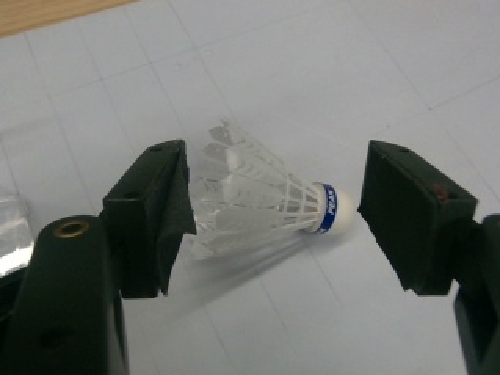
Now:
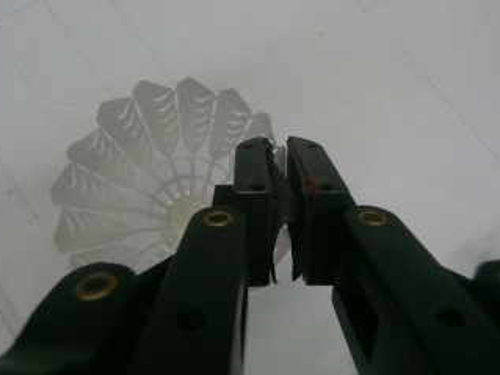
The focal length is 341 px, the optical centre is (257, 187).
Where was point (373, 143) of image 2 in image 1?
hidden
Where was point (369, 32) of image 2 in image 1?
[432, 128]
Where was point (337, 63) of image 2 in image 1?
hidden
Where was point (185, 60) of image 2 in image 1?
[265, 131]
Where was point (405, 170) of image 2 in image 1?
hidden
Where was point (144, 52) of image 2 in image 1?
[230, 119]
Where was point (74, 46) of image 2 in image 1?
[170, 105]
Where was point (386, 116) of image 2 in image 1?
hidden
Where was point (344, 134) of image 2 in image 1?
hidden
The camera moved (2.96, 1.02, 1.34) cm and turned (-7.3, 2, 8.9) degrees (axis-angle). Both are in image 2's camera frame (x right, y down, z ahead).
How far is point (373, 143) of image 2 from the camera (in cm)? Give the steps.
Same point in image 1: hidden, so can't triangulate
Depth ≈ 18.3 cm
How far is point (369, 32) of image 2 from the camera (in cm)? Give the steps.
Same point in image 1: (432, 128)
Lens distortion: small
Corrected for the turn = (432, 128) rotated by (7.3, -2, -8.9) degrees = (408, 57)
Parallax in x = 408 − 369 = 39 px
Pixels from centre = 408 − 257 = 151 px
Depth = (focal length × move right − pixels from centre × move ahead) ÷ parallax = (341 × 2.96 − 151 × 1.34) ÷ 39 = (1009.36 − 202.34) ÷ 39 = 807.02 ÷ 39 = 20.7 cm
